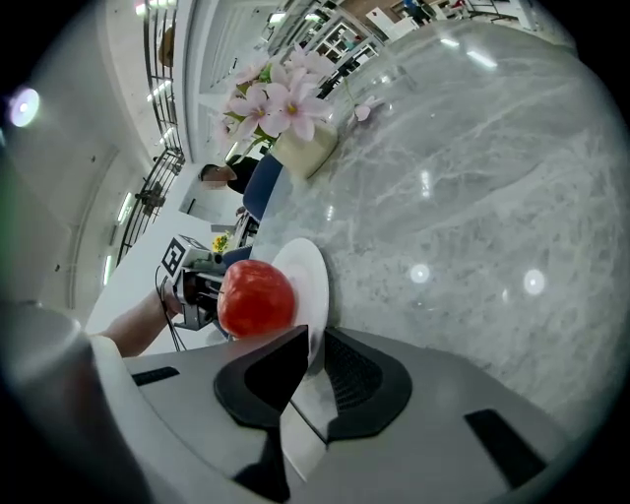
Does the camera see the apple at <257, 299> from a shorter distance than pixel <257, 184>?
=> yep
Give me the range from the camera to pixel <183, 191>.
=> Pixel <183, 191> sits about 121.7 in away.
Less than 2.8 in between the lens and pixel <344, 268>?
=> nope
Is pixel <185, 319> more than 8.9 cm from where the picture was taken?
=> yep
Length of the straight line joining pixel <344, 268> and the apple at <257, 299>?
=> Straight line: 3.1 in.
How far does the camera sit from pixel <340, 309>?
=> 4.2 in or so.
